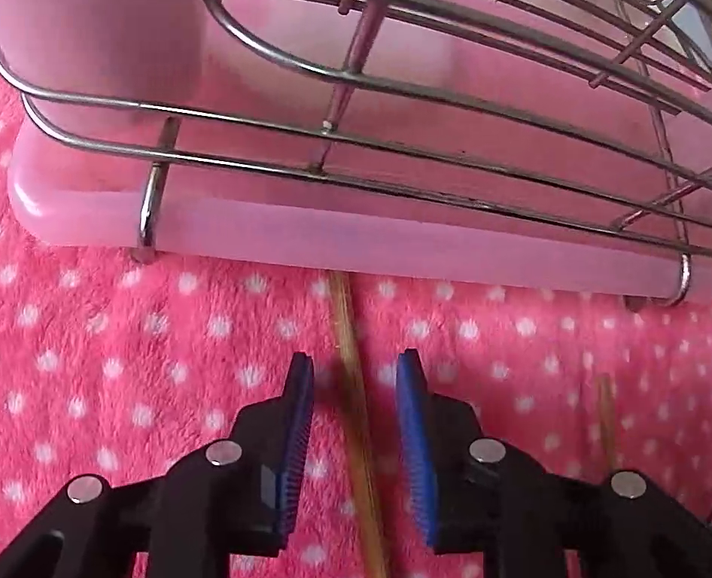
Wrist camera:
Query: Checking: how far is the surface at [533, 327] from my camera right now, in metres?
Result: The camera is 0.181m from the surface at [533, 327].
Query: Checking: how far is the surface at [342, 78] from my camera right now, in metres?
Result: The camera is 0.084m from the surface at [342, 78].
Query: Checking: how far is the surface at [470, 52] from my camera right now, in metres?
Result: The camera is 0.174m from the surface at [470, 52].
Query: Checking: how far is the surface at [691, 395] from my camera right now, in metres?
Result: The camera is 0.195m from the surface at [691, 395].
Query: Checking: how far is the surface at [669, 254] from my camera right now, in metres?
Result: The camera is 0.162m from the surface at [669, 254].
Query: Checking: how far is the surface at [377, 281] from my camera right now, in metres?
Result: The camera is 0.170m from the surface at [377, 281].
